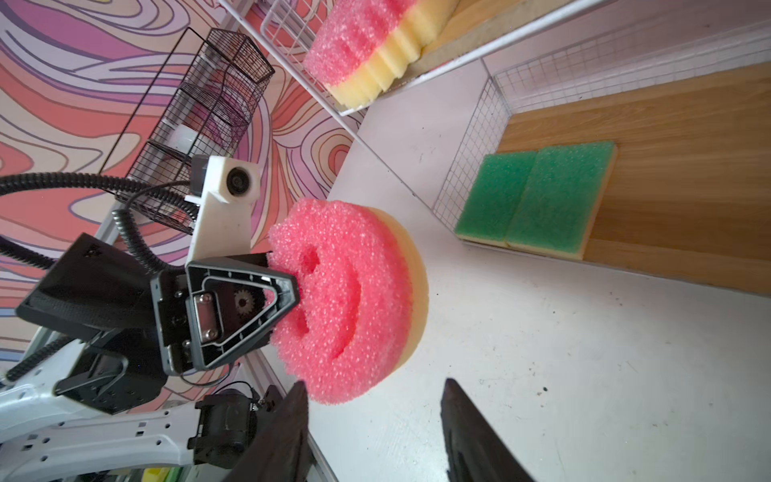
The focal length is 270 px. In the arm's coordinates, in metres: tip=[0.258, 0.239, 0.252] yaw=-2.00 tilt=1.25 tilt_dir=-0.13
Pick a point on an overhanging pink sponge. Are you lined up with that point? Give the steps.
Overhanging pink sponge: at (338, 338)
Spot straight below the gripper: (555, 442)
Gap right in the image ≈ -0.034 m
Gap up in the image ≈ 0.029 m
Image right, in the arm's axes = (cos(yaw), sin(yaw)) = (cos(-2.00), sin(-2.00)) = (-0.416, -0.909)
Image up, in the arm's axes = (-sin(yaw), cos(yaw)) = (0.909, -0.416)
Move = gap right × image right + gap up × image up = -0.034 × (-0.416, -0.909) + 0.029 × (0.909, -0.416) = (0.041, 0.019) m
Target = tip + move = (0.258, 0.239) + (0.041, 0.019) = (0.299, 0.258) m
Distance to move = √(0.041² + 0.019²) = 0.045 m
Lined up (within 0.02 m)? 0.045 ≥ 0.02, so no
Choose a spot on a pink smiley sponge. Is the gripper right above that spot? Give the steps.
Pink smiley sponge: at (373, 35)
Spot straight below the gripper: (555, 442)
Gap right in the image ≈ 0.037 m, after correcting for the viewing angle (in raw pixels, the point is left of the landing spot)
Gap up in the image ≈ 0.147 m
Image right, in the arm's axes = (cos(yaw), sin(yaw)) = (cos(-2.00), sin(-2.00)) = (-0.416, -0.909)
Image up, in the arm's axes = (-sin(yaw), cos(yaw)) = (0.909, -0.416)
Move = gap right × image right + gap up × image up = 0.037 × (-0.416, -0.909) + 0.147 × (0.909, -0.416) = (0.118, -0.095) m
Target = tip + move = (0.258, 0.239) + (0.118, -0.095) = (0.376, 0.144) m
Distance to move = √(0.118² + (-0.095)²) = 0.151 m
Lined up (within 0.02 m)? 0.151 ≥ 0.02, so no
